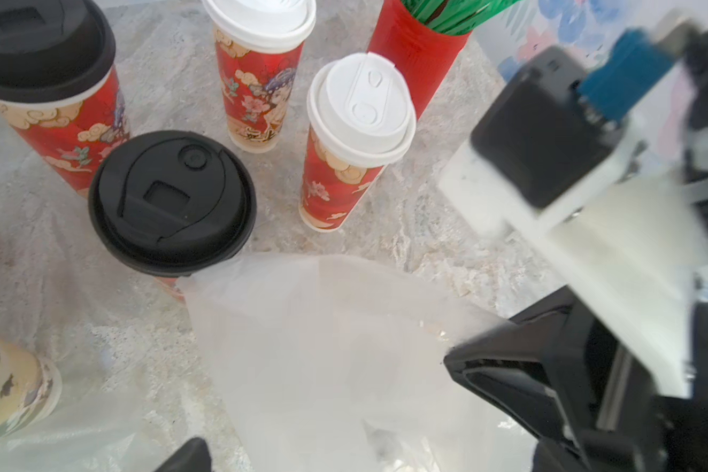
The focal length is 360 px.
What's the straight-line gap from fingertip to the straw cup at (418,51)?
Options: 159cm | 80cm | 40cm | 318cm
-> 40cm
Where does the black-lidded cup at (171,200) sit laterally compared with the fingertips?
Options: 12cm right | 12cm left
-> 12cm left
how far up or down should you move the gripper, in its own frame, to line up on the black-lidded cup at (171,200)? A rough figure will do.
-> 2cm up
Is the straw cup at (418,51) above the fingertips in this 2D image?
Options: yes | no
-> yes
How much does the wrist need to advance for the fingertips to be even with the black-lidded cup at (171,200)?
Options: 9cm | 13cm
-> 13cm
